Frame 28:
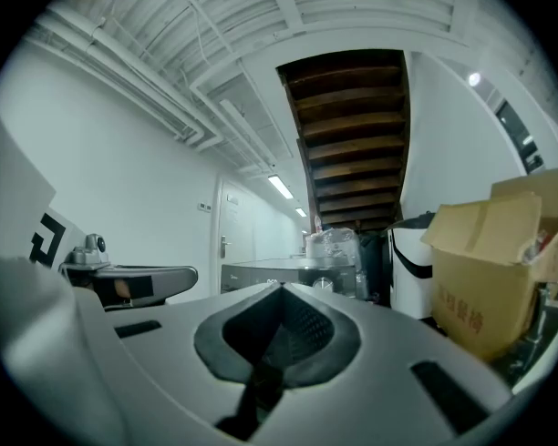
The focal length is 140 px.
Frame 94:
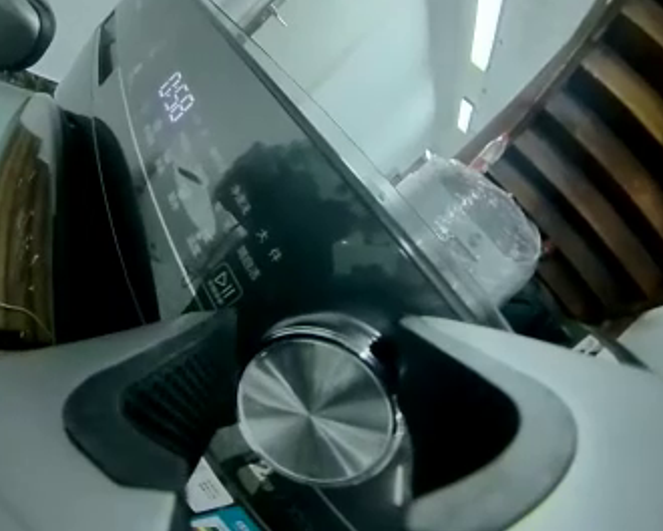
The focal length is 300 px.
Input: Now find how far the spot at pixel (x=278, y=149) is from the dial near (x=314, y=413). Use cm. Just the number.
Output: 11
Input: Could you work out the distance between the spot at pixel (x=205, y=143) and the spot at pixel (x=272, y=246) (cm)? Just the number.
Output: 7
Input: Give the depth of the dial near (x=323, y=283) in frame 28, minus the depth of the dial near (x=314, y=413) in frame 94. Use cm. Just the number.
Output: 28
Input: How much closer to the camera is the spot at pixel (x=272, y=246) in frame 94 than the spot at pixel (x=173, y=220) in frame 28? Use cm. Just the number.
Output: 116
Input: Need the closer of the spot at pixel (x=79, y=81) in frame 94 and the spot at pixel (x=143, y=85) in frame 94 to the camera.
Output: spot at pixel (x=143, y=85) in frame 94
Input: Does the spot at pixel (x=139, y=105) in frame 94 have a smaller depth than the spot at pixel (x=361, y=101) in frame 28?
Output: yes
